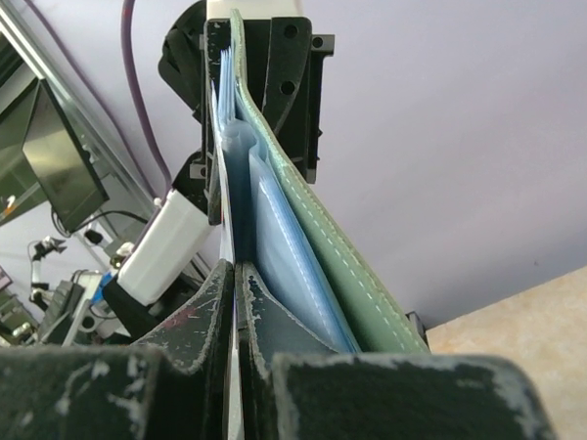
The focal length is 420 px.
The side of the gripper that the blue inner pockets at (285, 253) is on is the right.
